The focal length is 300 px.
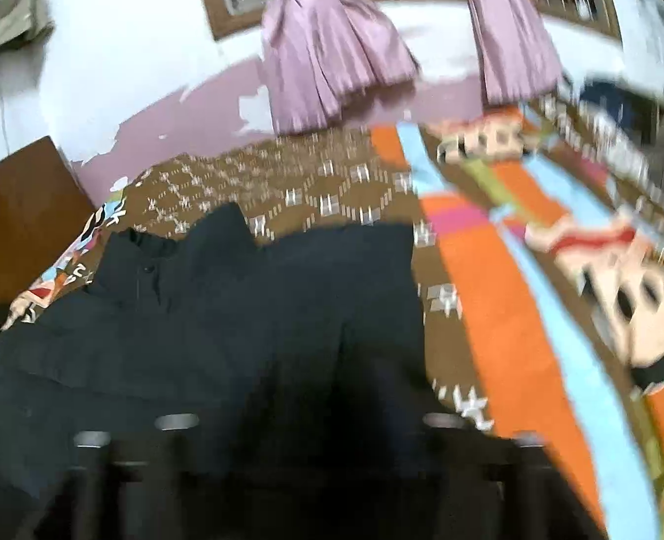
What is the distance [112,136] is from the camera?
0.902 meters

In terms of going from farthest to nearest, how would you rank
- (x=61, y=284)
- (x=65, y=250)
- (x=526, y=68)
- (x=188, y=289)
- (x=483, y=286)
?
(x=65, y=250)
(x=526, y=68)
(x=61, y=284)
(x=188, y=289)
(x=483, y=286)

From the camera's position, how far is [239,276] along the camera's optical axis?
259mm

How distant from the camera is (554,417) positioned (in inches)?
5.54

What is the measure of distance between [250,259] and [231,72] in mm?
887

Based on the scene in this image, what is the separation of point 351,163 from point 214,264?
0.880 ft

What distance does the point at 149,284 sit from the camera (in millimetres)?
300

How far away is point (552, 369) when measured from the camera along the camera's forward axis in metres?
0.167

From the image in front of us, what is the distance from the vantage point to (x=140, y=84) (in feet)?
2.606

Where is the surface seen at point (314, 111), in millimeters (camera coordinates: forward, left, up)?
(849, 48, 494)

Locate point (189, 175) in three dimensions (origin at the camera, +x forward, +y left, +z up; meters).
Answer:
(0.725, 0.380, 0.259)

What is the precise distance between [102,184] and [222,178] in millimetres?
793

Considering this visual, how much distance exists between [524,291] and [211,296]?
0.273 m

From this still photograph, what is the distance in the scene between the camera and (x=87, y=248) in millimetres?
631

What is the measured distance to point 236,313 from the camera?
0.220 metres

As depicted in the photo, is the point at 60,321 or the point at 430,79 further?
the point at 430,79

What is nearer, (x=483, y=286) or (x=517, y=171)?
(x=483, y=286)

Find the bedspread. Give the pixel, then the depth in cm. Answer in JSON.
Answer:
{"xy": [513, 313], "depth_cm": 21.1}
